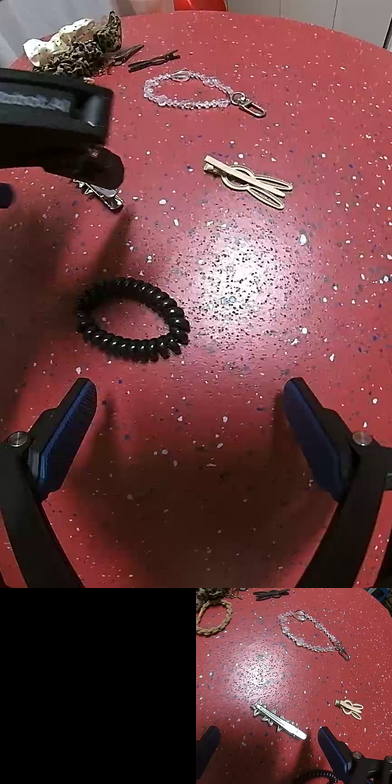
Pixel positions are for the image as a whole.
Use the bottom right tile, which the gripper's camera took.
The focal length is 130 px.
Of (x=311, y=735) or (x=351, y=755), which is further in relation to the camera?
(x=311, y=735)

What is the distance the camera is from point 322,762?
14.0 cm

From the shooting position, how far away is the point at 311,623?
0.17 meters

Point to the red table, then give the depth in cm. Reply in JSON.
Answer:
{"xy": [235, 678], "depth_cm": 12.2}

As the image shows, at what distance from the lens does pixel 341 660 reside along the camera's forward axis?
0.17 metres

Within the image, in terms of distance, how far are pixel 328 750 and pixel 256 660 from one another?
111 millimetres

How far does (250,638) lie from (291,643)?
48mm

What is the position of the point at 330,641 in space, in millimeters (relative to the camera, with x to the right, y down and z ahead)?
(54, -62, 174)

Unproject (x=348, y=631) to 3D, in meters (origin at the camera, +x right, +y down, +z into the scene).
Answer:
(0.096, -0.091, 0.195)

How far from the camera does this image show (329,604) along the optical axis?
0.642ft

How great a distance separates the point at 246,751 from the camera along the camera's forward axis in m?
0.11

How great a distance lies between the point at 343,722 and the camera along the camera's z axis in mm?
158

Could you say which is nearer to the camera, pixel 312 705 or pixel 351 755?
pixel 351 755

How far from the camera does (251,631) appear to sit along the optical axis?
0.14 metres

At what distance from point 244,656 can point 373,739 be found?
9.02 inches

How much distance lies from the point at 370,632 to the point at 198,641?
11.69 inches

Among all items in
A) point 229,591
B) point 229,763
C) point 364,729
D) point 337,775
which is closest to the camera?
point 337,775

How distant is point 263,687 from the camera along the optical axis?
0.13 meters
